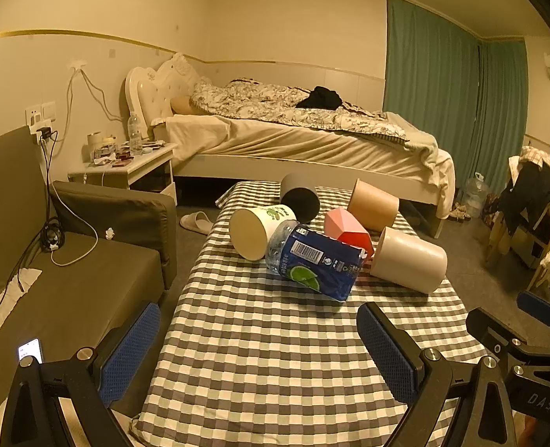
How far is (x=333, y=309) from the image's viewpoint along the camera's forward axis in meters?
0.263

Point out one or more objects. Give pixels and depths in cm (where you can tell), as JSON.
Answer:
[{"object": "checked tablecloth", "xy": [266, 358], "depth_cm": 20.1}, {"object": "blue-labelled clear cup", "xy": [315, 264]}, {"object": "bed", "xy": [286, 135], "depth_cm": 125.4}, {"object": "beige cup", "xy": [409, 261], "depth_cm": 27.1}, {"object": "brown paper cup", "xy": [374, 204], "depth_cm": 39.2}, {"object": "pink faceted cup", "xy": [347, 229], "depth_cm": 30.6}]

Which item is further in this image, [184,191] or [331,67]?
[331,67]

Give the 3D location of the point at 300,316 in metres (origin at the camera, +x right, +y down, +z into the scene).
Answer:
(0.029, 0.102, 0.252)

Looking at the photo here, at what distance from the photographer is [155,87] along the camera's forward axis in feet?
4.100

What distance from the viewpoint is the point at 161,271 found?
0.690 metres

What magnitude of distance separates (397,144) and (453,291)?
1.163 metres

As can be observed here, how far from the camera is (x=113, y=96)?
3.262 feet

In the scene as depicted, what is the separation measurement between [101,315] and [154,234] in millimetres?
301

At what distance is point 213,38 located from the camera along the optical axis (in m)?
2.119

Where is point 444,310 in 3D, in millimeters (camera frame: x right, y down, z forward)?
(240, 117, 259)

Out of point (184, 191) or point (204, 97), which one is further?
point (184, 191)

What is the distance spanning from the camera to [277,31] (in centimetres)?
209.5

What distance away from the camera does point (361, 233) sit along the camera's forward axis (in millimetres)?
301

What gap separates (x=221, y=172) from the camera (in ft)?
4.386

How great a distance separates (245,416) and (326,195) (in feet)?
1.567

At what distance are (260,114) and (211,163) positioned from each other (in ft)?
1.370

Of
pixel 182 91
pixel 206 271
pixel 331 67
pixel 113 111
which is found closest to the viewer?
pixel 206 271
